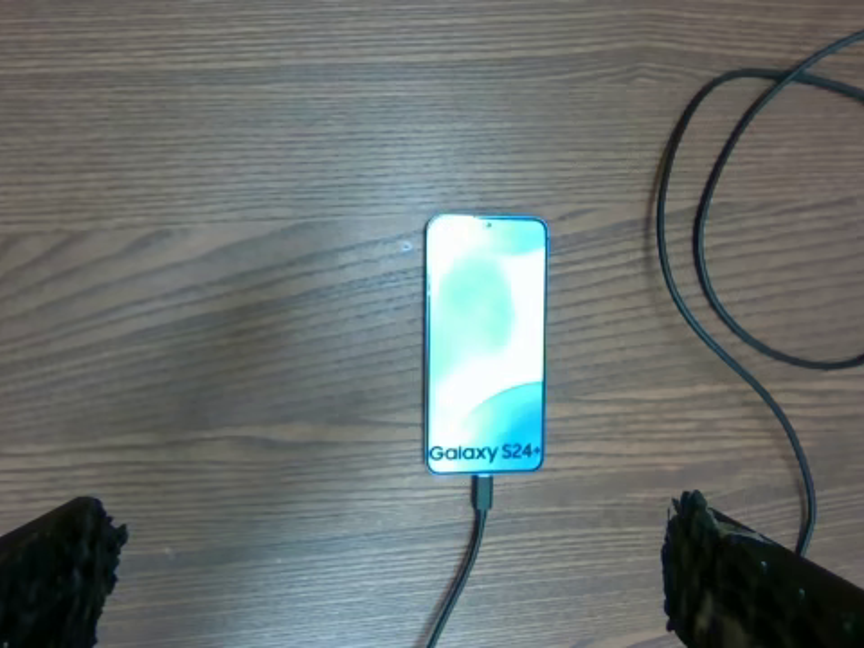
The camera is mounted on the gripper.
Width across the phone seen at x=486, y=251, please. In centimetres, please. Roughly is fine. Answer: Looks like 7 cm.
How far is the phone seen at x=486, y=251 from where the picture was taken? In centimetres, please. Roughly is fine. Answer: 36 cm.
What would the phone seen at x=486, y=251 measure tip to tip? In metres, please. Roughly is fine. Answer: Maybe 0.16 m.
